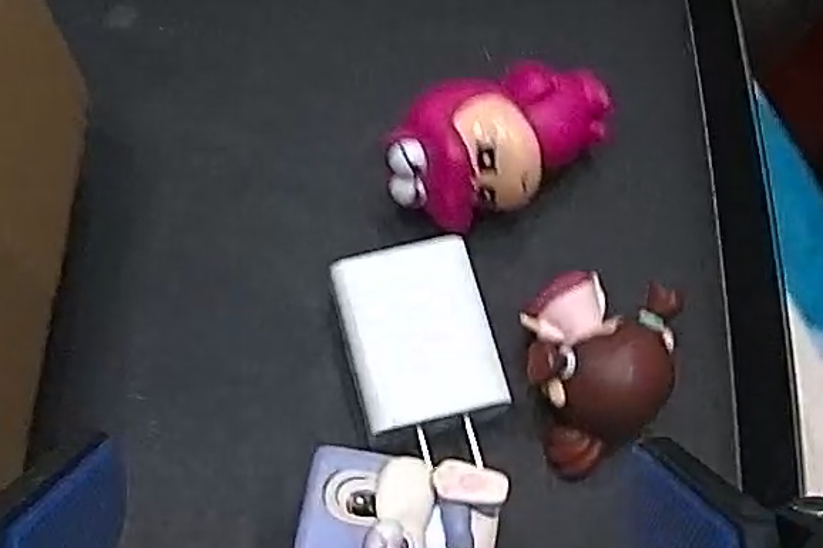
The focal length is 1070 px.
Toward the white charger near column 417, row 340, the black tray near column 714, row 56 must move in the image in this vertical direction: down.
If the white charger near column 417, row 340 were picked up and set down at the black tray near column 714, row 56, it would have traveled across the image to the right.
